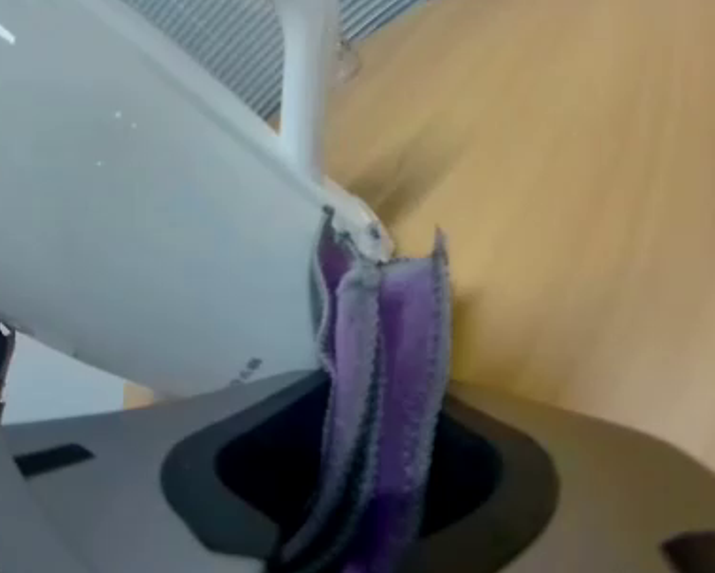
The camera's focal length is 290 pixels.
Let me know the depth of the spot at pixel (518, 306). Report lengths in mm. 113 millimeters.
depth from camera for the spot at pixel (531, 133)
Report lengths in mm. 137 millimeters.
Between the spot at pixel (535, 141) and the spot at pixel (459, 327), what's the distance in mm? 115 millimeters.
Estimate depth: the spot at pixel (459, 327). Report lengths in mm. 127 millimeters.
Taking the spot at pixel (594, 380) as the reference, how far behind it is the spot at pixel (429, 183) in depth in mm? 93 millimeters.
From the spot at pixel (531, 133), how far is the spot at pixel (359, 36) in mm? 663 millimeters.
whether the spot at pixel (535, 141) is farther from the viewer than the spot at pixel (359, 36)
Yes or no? No.
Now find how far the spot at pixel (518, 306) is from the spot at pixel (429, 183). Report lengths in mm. 103 millimeters.
